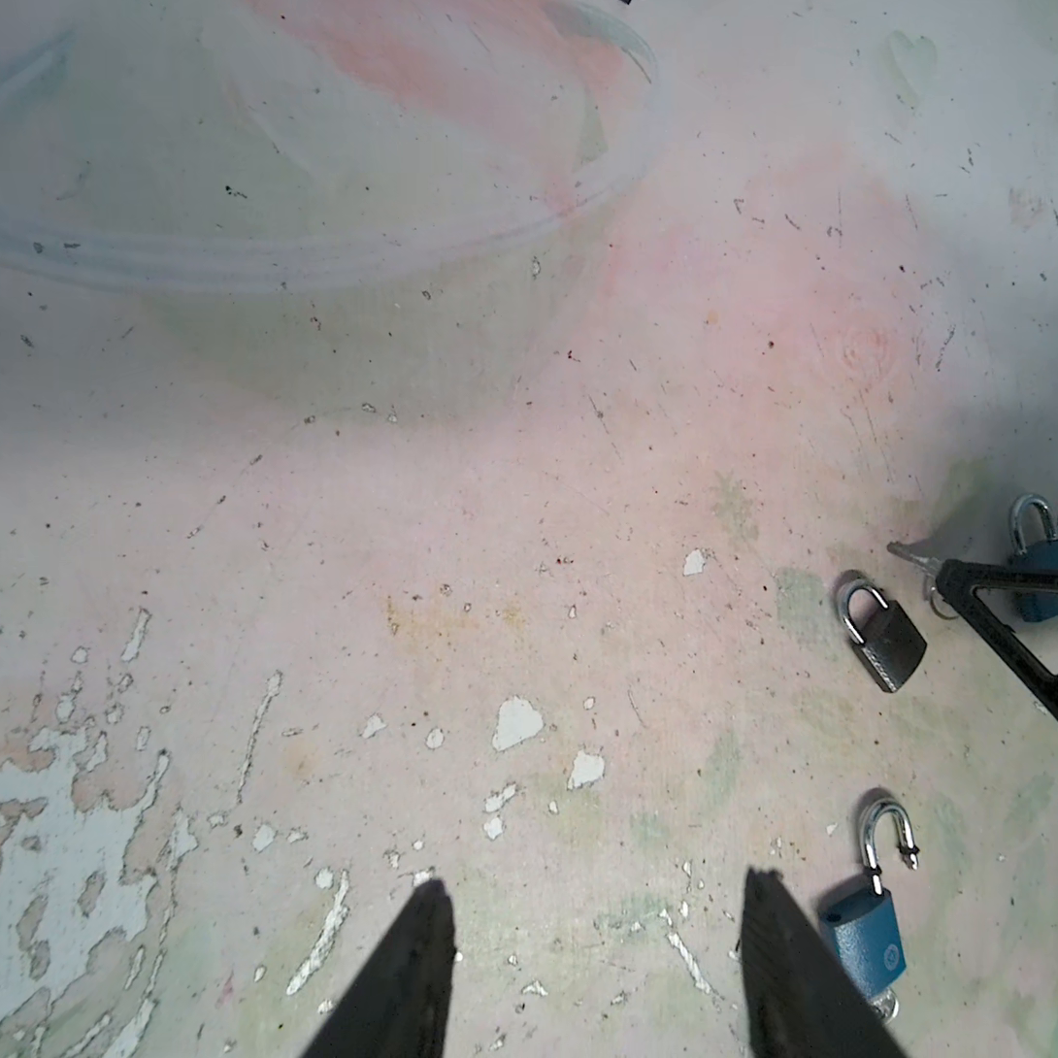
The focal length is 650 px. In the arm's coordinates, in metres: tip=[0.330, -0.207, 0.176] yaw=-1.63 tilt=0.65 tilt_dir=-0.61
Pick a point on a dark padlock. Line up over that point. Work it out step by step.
Dark padlock: pixel (881, 640)
Where the gripper would land: (424, 707)
Error right in the picture ≈ 0.210 m
Error up in the picture ≈ 0.016 m
Picture right, in the arm's axes = (cos(yaw), sin(yaw)) = (cos(-1.63), sin(-1.63)) = (-0.059, -0.998)
Picture up, in the arm's axes = (-sin(yaw), cos(yaw)) = (0.998, -0.059)
Move = error right × picture right + error up × picture up = 0.210 × (-0.059, -0.998) + 0.016 × (0.998, -0.059) = (0.004, -0.211) m
New position = tip + move = (0.330, -0.207) + (0.004, -0.211) = (0.334, -0.418) m
Distance to move = √(0.004² + (-0.211)²) = 0.211 m
Lined up before the move (within 0.02 m)? 0.211 ≥ 0.02, so no
